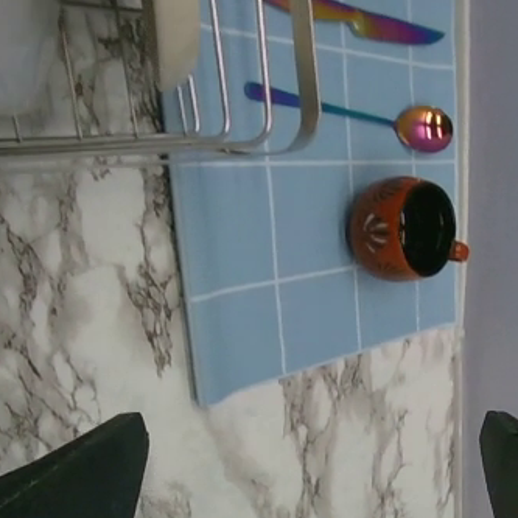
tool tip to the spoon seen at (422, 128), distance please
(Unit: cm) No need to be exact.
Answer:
around 42 cm
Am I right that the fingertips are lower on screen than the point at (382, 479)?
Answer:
no
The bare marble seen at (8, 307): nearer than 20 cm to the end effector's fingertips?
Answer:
no
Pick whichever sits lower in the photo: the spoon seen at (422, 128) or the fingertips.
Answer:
the fingertips
